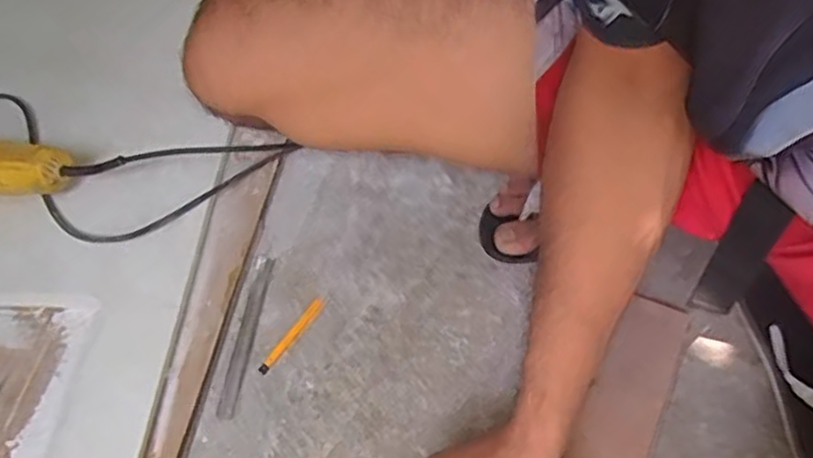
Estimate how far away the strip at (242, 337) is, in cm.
68.1
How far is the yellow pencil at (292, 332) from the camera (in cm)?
67.7
